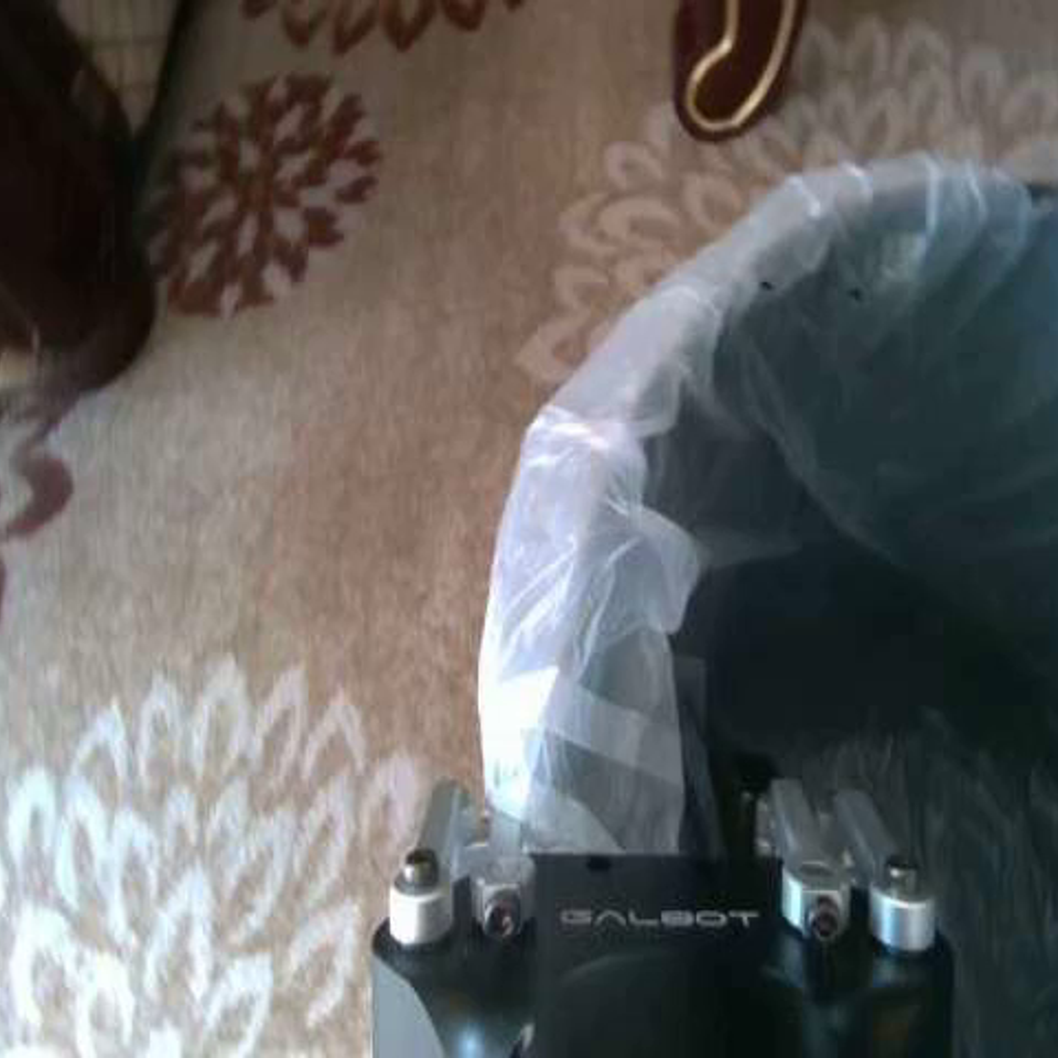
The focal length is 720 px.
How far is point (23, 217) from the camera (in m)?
0.478
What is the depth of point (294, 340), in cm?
56.2
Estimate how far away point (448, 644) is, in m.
0.454
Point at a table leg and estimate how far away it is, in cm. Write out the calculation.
Pixel: (735, 58)
Opposite edges: (673, 70), (787, 70)
Apparent span = 787 - 673 = 114 px
Real span ≈ 8.8 cm
Distance = focal length × real span / apparent span = 720 × 8.8 / 114 = 55.6 cm
